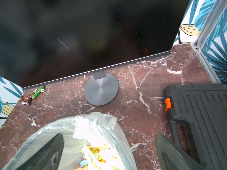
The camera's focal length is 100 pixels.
Measure the black ribbed box at pixel x=211, y=117 to the monitor at pixel x=78, y=36, straight line.
17.8 inches or so.
In terms of distance from the camera, does the black ribbed box at pixel x=211, y=117 exceed the spot at pixel x=87, y=119?
yes
Estimate the distance from the camera to the monitor at pixel x=78, y=36.
I'd estimate 9.9 inches.
